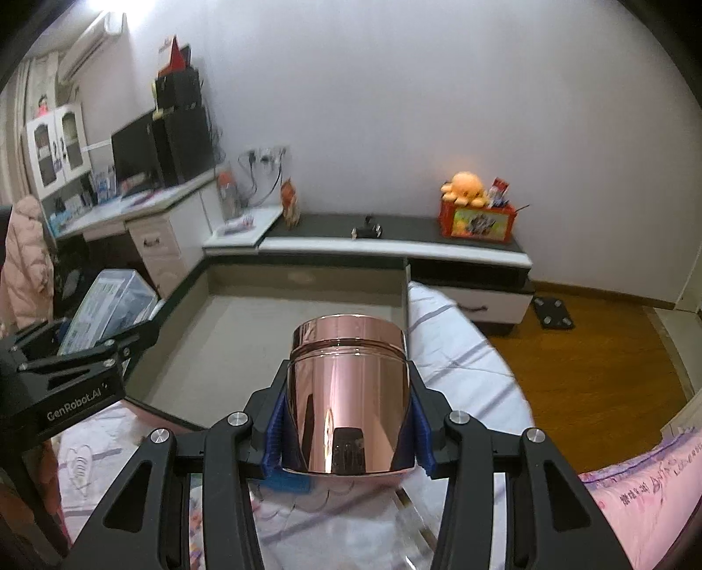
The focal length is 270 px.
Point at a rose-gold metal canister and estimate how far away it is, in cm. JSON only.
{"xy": [347, 422], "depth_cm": 7.5}
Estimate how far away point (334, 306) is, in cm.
32.9
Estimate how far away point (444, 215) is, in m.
1.094
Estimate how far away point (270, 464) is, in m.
0.065
